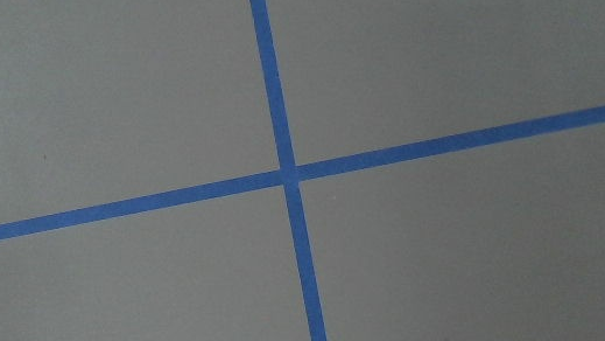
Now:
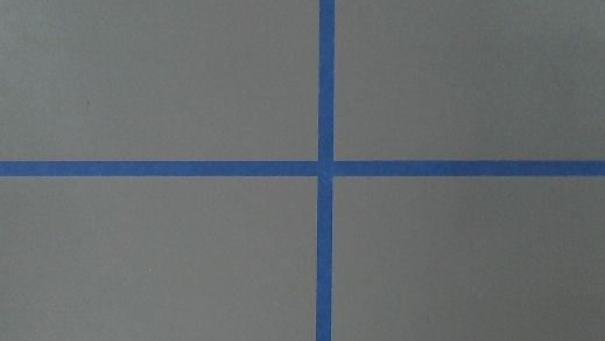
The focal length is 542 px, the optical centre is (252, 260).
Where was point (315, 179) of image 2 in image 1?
[281, 188]
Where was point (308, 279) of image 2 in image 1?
[293, 289]
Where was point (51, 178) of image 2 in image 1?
[23, 237]
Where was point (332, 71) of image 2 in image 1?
[278, 78]
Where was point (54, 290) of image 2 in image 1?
out of view
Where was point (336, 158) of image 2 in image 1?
[297, 163]
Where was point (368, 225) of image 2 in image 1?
[343, 224]
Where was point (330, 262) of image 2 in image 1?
[312, 267]
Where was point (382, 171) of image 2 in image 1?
[347, 167]
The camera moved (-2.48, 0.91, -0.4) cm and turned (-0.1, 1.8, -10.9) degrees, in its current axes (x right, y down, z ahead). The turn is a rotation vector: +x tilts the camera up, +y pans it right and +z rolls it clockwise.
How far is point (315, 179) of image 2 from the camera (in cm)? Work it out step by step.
In image 1: (281, 188)
Lens distortion: small
With the camera's turn undone = (281, 188) rotated by (0.1, -1.8, 10.9) degrees = (277, 192)
Disparity in x = 277 − 315 = -38 px
Pixels from centre = 277 − 252 = 25 px
Depth = (focal length × move right − pixels from centre × move ahead) ÷ disparity = (542 × (-2.48) − 25 × (-0.4)) ÷ (-38) = (-1344.16 − (-10)) ÷ (-38) = -1334.16 ÷ (-38) = 35.1 cm
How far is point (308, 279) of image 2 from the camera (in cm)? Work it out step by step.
In image 1: (293, 289)
Lens distortion: small
With the camera's turn undone = (293, 289) rotated by (0.1, -1.8, 10.9) degrees = (270, 294)
Disparity in x = 270 − 308 = -38 px
Pixels from centre = 270 − 252 = 18 px
Depth = (focal length × move right − pixels from centre × move ahead) ÷ disparity = (542 × (-2.48) − 18 × (-0.4)) ÷ (-38) = (-1344.16 − (-7.2)) ÷ (-38) = -1336.96 ÷ (-38) = 35.2 cm
